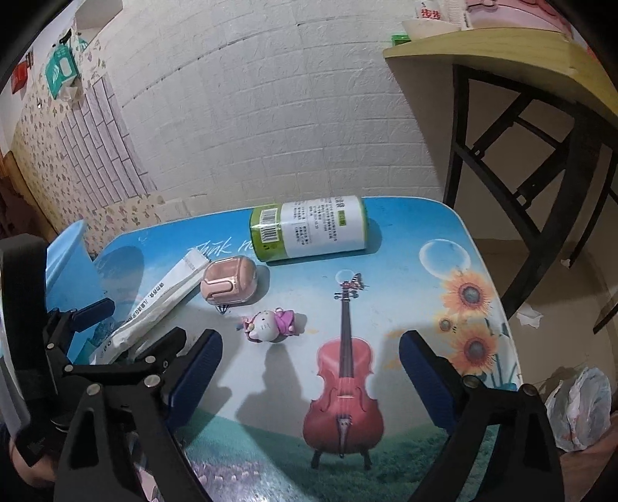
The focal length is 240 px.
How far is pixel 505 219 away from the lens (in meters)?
0.696

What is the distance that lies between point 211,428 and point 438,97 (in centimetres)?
77.4

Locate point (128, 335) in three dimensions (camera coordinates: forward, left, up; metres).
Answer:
(0.159, 0.164, -0.063)

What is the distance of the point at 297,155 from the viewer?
665 millimetres

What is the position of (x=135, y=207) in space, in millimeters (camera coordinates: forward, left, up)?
(889, 849, 279)

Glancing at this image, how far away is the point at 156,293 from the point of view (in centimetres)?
20.3

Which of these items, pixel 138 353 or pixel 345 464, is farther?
pixel 138 353

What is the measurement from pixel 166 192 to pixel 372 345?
0.989m

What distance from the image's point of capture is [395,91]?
0.471 metres

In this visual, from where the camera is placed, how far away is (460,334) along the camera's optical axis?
134 millimetres

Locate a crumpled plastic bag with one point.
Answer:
[579,409]

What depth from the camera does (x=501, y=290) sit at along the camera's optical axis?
0.730 m

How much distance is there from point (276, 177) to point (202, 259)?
57.8 cm

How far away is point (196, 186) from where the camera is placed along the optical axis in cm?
78.2

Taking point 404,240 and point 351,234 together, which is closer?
point 351,234

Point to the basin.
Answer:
(66, 267)

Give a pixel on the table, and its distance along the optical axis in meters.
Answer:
(417, 278), 0.174 meters

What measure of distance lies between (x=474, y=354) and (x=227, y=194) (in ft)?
2.815

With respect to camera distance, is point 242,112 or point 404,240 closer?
point 404,240

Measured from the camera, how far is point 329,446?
10.3 cm
